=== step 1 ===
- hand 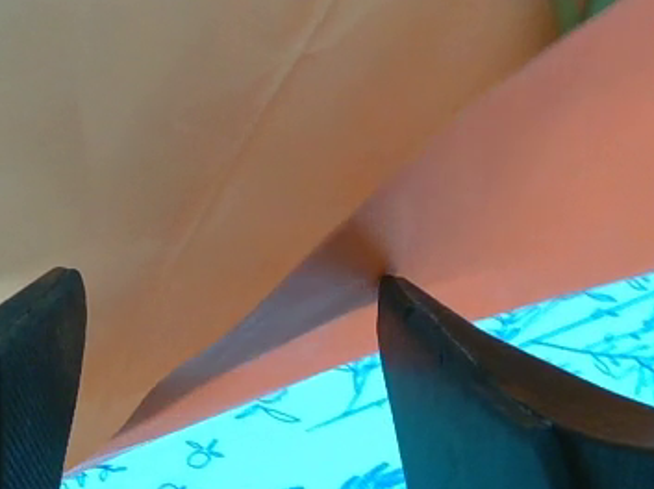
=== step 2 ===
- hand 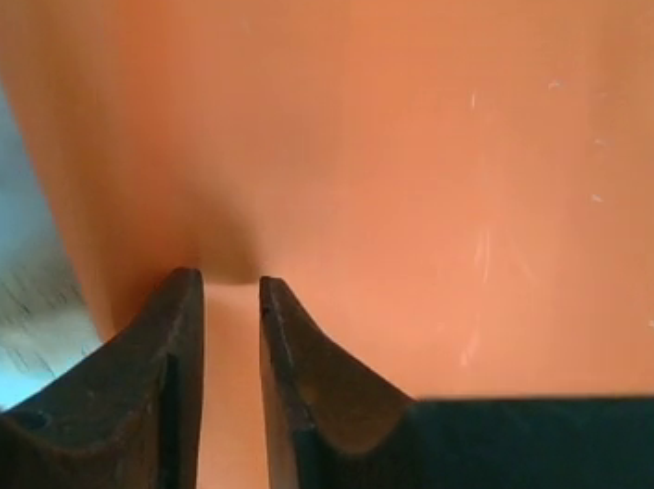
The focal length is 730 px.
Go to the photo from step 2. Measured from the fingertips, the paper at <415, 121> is 6.1cm away.
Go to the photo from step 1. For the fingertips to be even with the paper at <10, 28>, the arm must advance 4.0cm.
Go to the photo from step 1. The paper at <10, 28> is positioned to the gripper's left.
